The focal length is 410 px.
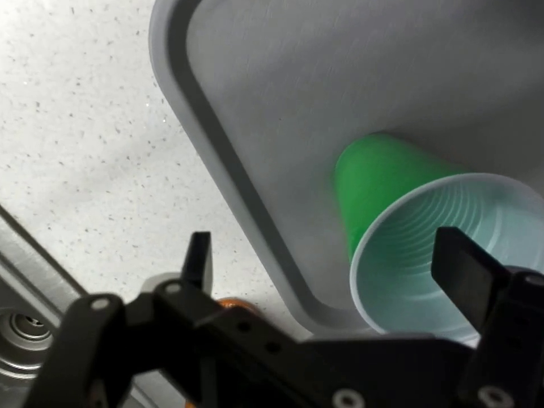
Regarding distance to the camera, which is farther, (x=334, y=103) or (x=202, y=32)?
(x=334, y=103)

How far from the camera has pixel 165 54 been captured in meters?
0.238

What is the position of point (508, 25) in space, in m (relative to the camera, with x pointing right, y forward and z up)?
(0.146, 0.265, 0.111)

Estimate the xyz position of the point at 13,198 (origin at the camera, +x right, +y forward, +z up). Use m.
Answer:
(-0.186, 0.287, 0.004)

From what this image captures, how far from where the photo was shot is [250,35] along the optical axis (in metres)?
0.253

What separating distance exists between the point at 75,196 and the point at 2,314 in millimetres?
344

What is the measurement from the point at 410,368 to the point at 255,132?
8.35 inches

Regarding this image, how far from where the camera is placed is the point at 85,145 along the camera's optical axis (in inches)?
10.82

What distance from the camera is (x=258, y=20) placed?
9.85 inches

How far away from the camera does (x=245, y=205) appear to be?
286 mm

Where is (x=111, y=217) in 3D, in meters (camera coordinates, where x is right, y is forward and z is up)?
(-0.119, 0.299, -0.010)

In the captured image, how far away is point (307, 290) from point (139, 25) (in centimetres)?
22.8

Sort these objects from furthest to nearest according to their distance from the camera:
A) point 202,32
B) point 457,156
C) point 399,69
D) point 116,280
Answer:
point 116,280 → point 457,156 → point 399,69 → point 202,32

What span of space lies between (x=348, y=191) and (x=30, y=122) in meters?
0.211

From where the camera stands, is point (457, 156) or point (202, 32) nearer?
point (202, 32)

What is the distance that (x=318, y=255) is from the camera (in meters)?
0.325

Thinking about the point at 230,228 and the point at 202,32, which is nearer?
the point at 202,32

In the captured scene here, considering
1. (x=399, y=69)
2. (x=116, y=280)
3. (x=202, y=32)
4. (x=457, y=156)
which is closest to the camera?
(x=202, y=32)

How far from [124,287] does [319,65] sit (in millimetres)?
224

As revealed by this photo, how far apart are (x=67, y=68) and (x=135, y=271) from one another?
0.513 feet

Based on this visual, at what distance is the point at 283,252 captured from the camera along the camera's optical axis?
1.037 feet

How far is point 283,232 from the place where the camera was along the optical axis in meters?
0.314

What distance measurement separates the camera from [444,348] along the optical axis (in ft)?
0.308
